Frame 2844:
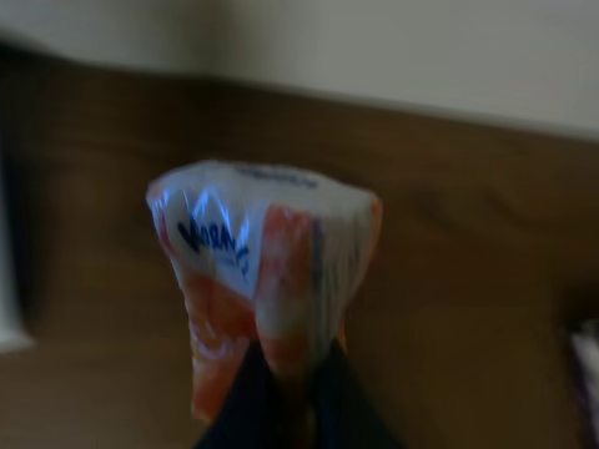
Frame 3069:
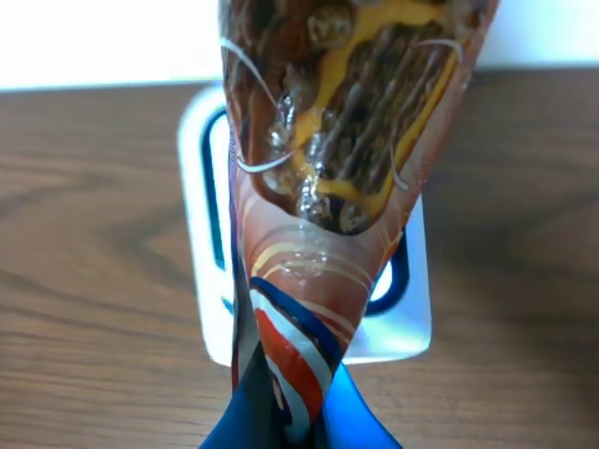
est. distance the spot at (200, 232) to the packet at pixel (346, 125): 104 mm
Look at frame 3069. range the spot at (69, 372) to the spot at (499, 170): 266 mm
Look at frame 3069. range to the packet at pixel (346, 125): 58 mm
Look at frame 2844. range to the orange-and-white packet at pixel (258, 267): 77 mm
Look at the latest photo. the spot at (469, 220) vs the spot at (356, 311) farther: the spot at (469, 220)
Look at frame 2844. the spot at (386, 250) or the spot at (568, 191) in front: the spot at (386, 250)
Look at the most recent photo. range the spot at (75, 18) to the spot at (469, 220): 246 mm
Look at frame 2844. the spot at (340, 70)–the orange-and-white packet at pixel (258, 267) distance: 235 mm
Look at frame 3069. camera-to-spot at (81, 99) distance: 260 mm
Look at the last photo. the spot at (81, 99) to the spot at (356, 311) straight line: 266 mm
